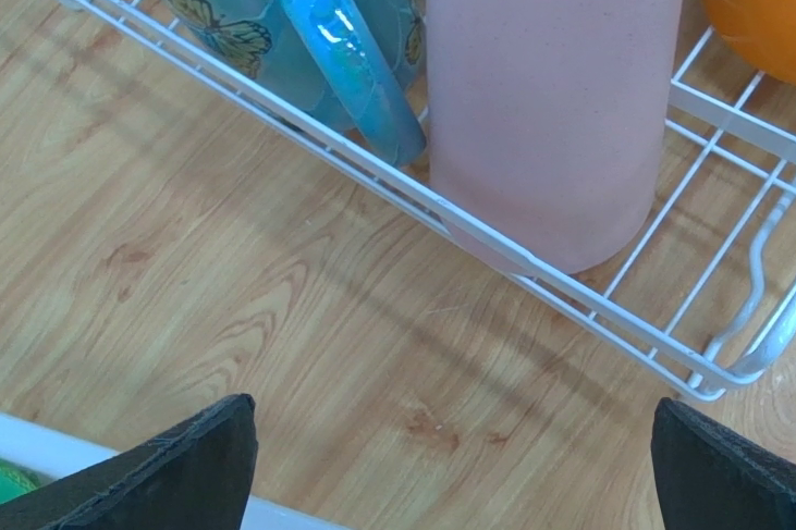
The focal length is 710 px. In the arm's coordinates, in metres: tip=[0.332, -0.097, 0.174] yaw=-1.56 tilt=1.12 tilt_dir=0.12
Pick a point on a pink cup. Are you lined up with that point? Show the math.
Pink cup: pixel (551, 81)
Going straight down, the gripper lands at: (534, 463)
Error right in the picture ≈ 0.021 m
Error up in the picture ≈ 0.085 m
Picture right, in the arm's axes = (cos(yaw), sin(yaw)) = (cos(-1.56), sin(-1.56)) = (0.011, -1.000)
Picture up, in the arm's axes = (-sin(yaw), cos(yaw)) = (1.000, 0.011)
Move = error right × picture right + error up × picture up = 0.021 × (0.011, -1.000) + 0.085 × (1.000, 0.011) = (0.085, -0.020) m
Target = tip + move = (0.332, -0.097) + (0.085, -0.020) = (0.417, -0.117) m
Length of the move = √(0.085² + (-0.020)²) = 0.087 m
Lined up (within 0.02 m)? 0.087 ≥ 0.02, so no
